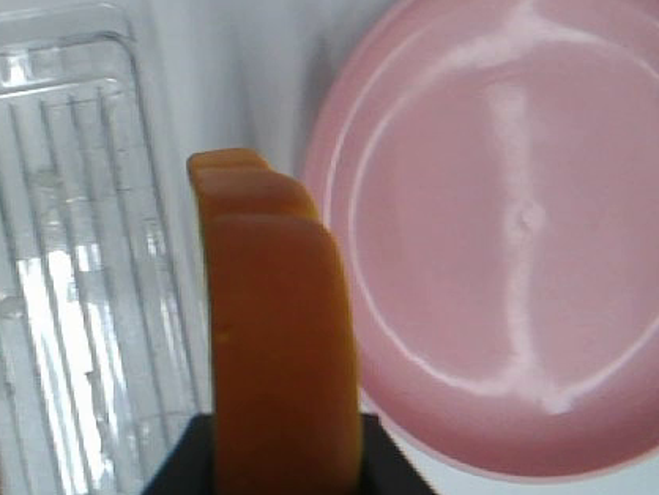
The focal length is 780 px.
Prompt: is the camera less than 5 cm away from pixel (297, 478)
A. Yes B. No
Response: B

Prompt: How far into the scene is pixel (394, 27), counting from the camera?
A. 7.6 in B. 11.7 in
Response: B

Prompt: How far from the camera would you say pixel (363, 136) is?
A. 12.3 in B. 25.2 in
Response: A

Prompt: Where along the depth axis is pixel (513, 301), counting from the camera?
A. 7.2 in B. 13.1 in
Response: B

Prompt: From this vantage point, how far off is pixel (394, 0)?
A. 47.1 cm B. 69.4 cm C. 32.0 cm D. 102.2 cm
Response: C

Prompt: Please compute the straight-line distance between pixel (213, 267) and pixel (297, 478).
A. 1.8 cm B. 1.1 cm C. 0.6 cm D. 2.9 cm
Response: D

